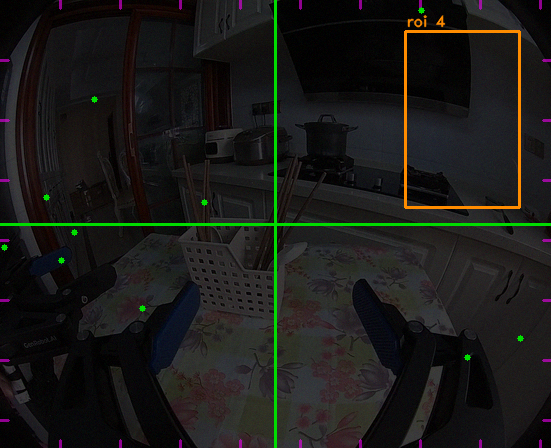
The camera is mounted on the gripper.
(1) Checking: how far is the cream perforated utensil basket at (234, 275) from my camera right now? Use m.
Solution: From where the picture was taken, the cream perforated utensil basket at (234, 275) is about 0.300 metres away.
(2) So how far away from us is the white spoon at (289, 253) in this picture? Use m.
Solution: The camera depth at the white spoon at (289, 253) is 0.287 metres.
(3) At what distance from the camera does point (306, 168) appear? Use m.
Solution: From the lens, point (306, 168) is about 0.945 metres away.
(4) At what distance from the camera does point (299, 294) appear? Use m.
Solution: Point (299, 294) has a depth from the camera of 0.390 metres.
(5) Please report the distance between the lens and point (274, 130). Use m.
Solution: In this image, the depth of point (274, 130) is roughly 1.113 metres.
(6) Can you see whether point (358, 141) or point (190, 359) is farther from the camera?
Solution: Seen from the camera, of point (358, 141) and point (190, 359) the further one is point (358, 141).
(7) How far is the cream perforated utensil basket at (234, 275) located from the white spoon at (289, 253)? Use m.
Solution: Measured point to point, the cream perforated utensil basket at (234, 275) and the white spoon at (289, 253) are 0.087 metres apart.
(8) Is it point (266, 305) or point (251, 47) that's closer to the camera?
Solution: In the comparison between point (266, 305) and point (251, 47), the closer to the camera is point (266, 305).
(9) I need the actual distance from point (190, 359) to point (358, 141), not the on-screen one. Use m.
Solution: Point (358, 141) lies at a distance from point (190, 359) of about 1.228 metres.
